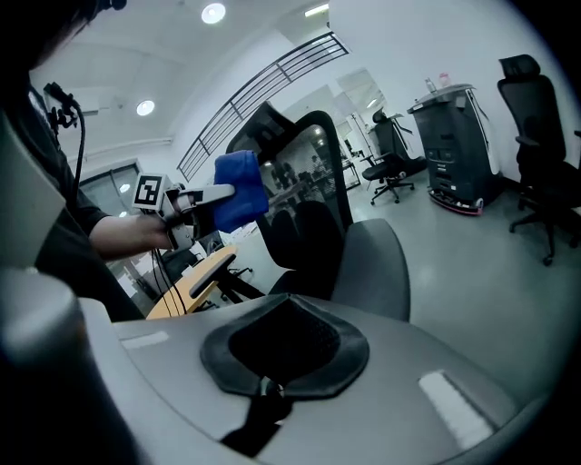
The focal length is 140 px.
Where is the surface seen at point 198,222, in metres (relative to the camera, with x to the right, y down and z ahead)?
(-0.180, -0.007, 0.240)

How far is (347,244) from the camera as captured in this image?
0.211 meters

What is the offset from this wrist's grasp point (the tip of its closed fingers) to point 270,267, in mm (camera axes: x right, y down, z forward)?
(-296, 566, 1908)

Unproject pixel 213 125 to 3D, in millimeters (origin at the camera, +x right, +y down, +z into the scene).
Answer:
(-2178, -2882, 3094)

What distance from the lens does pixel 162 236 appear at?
0.197 meters

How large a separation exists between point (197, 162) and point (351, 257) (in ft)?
16.974

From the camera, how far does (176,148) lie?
144.92 inches

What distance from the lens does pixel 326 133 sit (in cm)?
35.4

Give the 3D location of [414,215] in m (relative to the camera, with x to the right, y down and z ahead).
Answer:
(1.320, -0.116, 1.160)

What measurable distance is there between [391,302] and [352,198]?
276.0 cm

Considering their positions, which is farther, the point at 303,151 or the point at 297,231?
the point at 297,231

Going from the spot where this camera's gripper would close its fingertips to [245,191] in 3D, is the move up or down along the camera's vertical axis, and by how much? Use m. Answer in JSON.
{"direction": "up", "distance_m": 0.123}

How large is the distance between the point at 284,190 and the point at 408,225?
135.3cm

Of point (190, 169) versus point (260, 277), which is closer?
point (260, 277)

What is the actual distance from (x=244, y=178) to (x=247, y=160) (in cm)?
3.4

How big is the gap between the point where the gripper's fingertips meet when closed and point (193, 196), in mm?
216

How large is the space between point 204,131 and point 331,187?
15.511ft

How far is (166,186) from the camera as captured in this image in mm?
184

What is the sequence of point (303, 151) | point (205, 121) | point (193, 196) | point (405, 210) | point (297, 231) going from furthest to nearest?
point (205, 121), point (405, 210), point (297, 231), point (303, 151), point (193, 196)

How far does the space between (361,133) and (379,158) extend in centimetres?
110.0

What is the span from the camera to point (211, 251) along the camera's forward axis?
180.7cm

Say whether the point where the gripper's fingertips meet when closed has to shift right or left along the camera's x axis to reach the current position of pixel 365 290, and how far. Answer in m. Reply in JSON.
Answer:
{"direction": "right", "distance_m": 0.085}

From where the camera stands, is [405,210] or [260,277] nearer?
[405,210]

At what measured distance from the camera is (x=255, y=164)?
24.1 centimetres

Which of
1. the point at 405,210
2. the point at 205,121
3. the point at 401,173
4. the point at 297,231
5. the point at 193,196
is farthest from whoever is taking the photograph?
the point at 205,121

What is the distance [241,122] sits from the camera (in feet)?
9.645

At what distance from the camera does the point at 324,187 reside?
420 mm
